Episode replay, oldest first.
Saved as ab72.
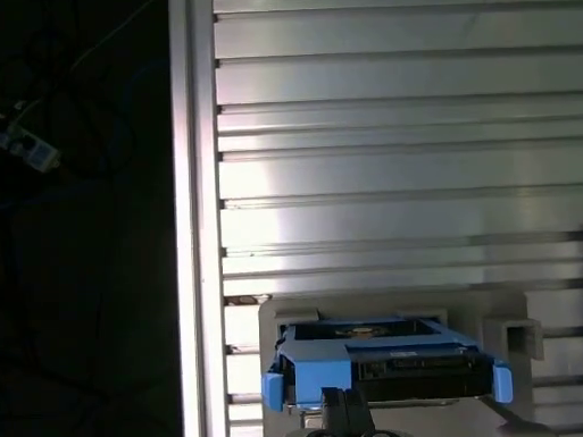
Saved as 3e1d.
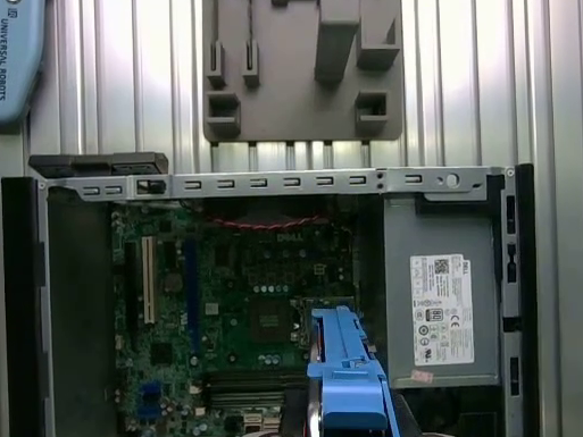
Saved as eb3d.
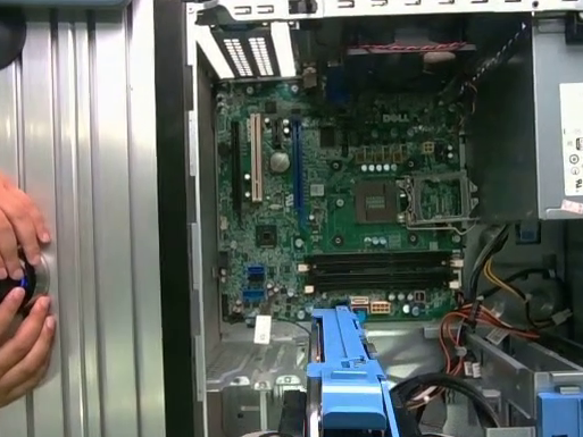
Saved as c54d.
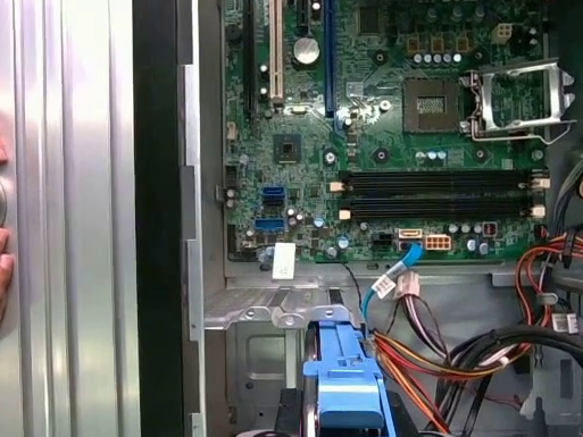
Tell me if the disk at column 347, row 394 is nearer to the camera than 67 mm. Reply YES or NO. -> NO
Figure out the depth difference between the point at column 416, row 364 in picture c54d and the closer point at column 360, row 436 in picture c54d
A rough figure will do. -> Compared with the point at column 360, row 436 in picture c54d, the point at column 416, row 364 in picture c54d is farther from the lens by 179 mm.
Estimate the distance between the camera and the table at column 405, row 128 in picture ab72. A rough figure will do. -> The estimated depth of the table at column 405, row 128 in picture ab72 from the camera is 375 mm.
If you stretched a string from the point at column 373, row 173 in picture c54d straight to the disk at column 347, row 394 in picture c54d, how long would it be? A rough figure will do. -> The actual distance between the point at column 373, row 173 in picture c54d and the disk at column 347, row 394 in picture c54d is close to 234 mm.
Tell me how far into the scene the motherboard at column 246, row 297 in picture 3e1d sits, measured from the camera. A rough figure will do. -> The distance from the camera to the motherboard at column 246, row 297 in picture 3e1d is 455 mm.
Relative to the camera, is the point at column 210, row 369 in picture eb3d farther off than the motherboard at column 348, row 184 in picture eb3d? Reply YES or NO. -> NO
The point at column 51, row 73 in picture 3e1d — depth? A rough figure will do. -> Measured from the camera, the point at column 51, row 73 in picture 3e1d is 487 mm away.
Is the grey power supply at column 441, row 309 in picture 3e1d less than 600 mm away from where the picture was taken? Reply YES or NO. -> YES
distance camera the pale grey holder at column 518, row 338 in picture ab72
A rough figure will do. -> The pale grey holder at column 518, row 338 in picture ab72 is at a depth of 329 mm.
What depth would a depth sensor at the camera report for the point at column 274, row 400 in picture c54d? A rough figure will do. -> The estimated depth of the point at column 274, row 400 in picture c54d from the camera is 356 mm.
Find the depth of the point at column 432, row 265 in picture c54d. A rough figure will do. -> The range from the camera to the point at column 432, row 265 in picture c54d is 344 mm.
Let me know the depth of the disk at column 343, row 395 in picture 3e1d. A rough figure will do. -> Along the camera's viewing axis, the disk at column 343, row 395 in picture 3e1d is 122 mm out.
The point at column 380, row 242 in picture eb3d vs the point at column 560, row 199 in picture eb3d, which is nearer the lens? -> Between the point at column 380, row 242 in picture eb3d and the point at column 560, row 199 in picture eb3d, the lens is nearest to the point at column 560, row 199 in picture eb3d.
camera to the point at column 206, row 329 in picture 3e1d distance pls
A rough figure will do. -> The range from the camera to the point at column 206, row 329 in picture 3e1d is 456 mm.
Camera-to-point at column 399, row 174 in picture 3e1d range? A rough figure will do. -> The point at column 399, row 174 in picture 3e1d lies at roughly 300 mm from the camera.
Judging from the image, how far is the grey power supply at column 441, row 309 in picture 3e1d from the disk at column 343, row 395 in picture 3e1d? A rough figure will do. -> The segment joining the grey power supply at column 441, row 309 in picture 3e1d and the disk at column 343, row 395 in picture 3e1d has a length of 209 mm.
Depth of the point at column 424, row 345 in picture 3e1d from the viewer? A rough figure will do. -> The point at column 424, row 345 in picture 3e1d has a depth from the camera of 309 mm.
